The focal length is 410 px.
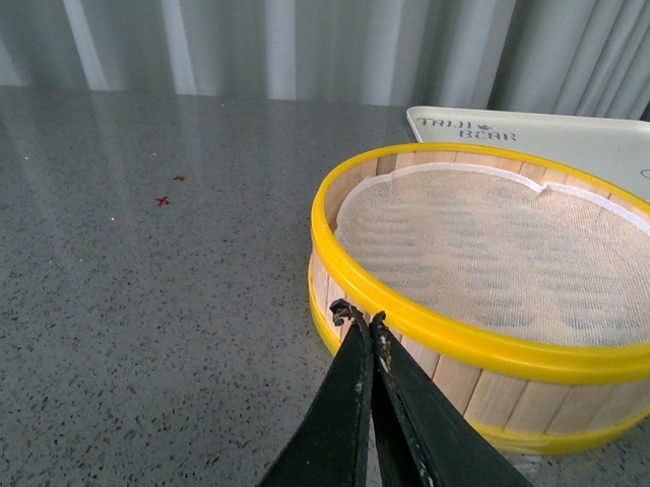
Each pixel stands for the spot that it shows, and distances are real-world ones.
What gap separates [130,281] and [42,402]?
0.303 ft

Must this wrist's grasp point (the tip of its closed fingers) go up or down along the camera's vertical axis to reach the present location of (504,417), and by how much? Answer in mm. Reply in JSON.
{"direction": "down", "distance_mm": 49}

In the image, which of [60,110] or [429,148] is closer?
[429,148]

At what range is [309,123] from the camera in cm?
57.5

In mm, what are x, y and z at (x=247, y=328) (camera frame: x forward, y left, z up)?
(238, 45, -46)

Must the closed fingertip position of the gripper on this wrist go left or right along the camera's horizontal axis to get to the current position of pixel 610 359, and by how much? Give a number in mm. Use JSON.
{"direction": "right", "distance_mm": 97}

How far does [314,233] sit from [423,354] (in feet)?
0.281

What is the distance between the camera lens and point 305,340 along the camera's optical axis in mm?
232

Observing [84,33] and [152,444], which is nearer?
[152,444]

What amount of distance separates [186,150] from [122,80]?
273 millimetres

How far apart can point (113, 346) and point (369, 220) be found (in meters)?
0.174

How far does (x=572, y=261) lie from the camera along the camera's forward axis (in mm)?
256

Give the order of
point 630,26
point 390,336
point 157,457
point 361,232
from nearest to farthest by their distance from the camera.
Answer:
point 390,336 < point 157,457 < point 361,232 < point 630,26

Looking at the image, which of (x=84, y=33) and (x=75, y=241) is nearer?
(x=75, y=241)

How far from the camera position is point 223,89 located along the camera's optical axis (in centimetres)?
64.6

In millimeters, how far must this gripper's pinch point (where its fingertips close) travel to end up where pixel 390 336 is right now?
12

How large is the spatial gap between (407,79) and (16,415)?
613 mm

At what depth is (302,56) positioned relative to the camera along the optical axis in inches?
23.42

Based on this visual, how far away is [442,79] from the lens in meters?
0.630

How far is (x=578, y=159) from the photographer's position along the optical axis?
0.513 meters

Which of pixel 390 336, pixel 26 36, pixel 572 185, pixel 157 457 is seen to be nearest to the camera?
pixel 390 336

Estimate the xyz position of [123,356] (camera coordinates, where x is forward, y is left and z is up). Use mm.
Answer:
(217, 108, -58)

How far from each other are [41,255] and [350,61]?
50.2 centimetres

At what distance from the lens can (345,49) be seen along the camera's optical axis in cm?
60.6

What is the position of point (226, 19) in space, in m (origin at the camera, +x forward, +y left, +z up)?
(0.585, 0.142, 0.334)

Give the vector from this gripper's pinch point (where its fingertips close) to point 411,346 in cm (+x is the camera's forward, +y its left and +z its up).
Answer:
(6.8, -2.8, -1.9)

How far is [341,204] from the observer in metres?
0.266
